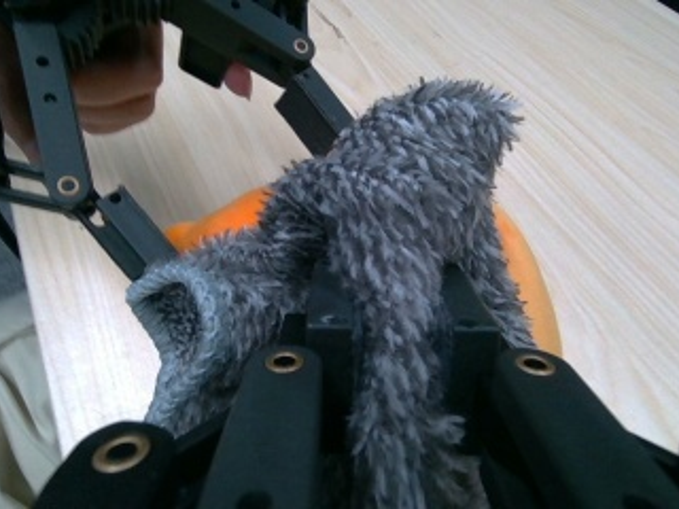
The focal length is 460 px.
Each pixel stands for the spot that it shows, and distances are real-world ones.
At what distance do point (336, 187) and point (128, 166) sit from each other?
0.798 ft

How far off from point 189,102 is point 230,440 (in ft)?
1.019

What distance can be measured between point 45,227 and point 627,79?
1.450ft

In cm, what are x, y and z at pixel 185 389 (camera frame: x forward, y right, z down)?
(8.6, -2.9, 2.5)

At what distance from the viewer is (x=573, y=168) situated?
31.4 cm

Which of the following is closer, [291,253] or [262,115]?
[291,253]

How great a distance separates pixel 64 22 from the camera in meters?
0.130

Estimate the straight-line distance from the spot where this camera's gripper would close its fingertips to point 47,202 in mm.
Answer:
90

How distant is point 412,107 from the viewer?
0.086 m

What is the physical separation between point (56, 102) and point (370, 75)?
0.275 meters

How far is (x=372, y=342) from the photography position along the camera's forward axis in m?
0.076

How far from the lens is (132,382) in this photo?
209mm

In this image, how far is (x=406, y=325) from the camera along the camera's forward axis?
76 millimetres

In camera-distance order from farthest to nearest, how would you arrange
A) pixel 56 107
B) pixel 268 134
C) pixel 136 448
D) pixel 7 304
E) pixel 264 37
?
1. pixel 7 304
2. pixel 268 134
3. pixel 264 37
4. pixel 56 107
5. pixel 136 448

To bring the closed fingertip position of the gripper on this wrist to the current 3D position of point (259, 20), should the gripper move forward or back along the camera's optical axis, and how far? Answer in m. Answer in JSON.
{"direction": "forward", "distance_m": 0.033}

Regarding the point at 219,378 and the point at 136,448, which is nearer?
the point at 136,448

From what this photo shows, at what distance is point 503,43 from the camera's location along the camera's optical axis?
15.70 inches

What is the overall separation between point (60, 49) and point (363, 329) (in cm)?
11.2

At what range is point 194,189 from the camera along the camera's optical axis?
0.277 metres

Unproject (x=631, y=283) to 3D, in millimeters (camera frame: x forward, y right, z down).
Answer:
(262, 166, 16)

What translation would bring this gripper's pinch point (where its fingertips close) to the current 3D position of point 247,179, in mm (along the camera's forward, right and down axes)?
(172, -65, -55)

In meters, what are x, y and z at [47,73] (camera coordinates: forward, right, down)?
(0.119, -0.076, -0.047)

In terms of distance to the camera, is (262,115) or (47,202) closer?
(47,202)

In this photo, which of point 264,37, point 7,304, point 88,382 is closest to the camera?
point 264,37

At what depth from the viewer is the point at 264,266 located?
9.3cm

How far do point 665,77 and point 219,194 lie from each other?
0.381 metres

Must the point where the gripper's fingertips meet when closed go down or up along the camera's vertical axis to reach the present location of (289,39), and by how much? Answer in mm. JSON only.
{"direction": "up", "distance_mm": 78}
